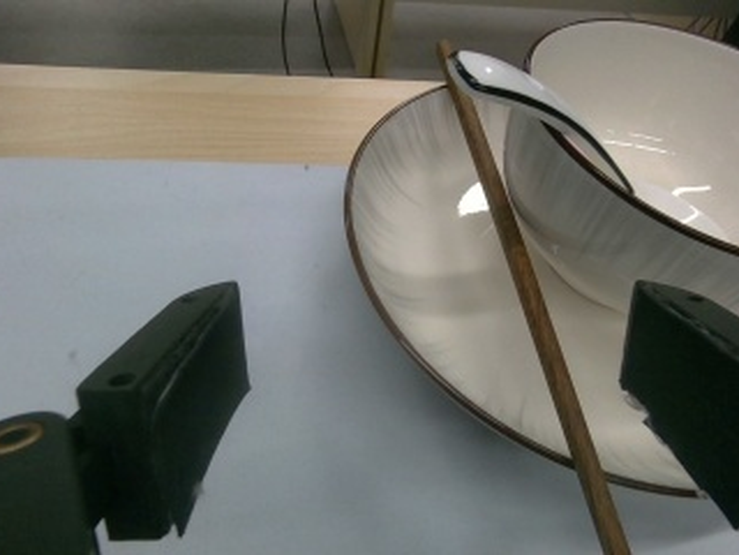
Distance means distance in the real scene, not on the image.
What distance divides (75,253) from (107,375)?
0.130m

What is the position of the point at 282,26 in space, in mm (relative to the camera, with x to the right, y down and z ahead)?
(-197, -573, 1149)

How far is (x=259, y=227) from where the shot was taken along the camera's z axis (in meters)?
0.193

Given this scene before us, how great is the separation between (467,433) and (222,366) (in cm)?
9.2

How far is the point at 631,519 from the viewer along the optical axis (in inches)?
5.62

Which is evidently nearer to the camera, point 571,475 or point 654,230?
point 654,230

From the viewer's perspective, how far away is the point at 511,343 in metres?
0.162

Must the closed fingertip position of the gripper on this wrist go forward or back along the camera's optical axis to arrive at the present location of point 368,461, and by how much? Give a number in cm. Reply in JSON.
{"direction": "forward", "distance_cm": 3.2}

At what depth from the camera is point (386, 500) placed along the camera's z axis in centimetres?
13.9

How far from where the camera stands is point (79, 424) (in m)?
0.066

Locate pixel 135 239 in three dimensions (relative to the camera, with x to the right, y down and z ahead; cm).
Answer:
(-8.4, -1.4, 18.3)

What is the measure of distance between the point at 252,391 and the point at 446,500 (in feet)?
0.214

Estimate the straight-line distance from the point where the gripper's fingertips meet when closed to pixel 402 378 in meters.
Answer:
0.055

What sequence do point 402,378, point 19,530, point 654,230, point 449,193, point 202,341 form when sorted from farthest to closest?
1. point 449,193
2. point 402,378
3. point 654,230
4. point 202,341
5. point 19,530

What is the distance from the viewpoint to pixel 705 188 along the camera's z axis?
7.02 inches

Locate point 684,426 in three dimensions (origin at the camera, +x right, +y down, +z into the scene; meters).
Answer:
(0.048, 0.022, 0.074)

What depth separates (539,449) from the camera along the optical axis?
0.396 feet

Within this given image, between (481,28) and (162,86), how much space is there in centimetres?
119.7

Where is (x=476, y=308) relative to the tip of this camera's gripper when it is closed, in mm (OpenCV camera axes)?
(23, 3, 56)

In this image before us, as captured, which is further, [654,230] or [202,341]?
[654,230]

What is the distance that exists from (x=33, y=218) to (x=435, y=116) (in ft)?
0.519

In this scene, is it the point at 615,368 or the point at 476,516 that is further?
the point at 615,368

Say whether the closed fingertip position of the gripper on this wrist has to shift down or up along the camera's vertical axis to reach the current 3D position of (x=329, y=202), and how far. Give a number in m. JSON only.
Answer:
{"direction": "up", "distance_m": 0.038}

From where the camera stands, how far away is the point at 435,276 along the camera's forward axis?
17.6 cm

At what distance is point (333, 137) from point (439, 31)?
112.6 cm

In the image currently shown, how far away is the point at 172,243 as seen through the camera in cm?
18.4

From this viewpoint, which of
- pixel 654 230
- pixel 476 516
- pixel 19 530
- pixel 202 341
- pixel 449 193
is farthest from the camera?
pixel 449 193
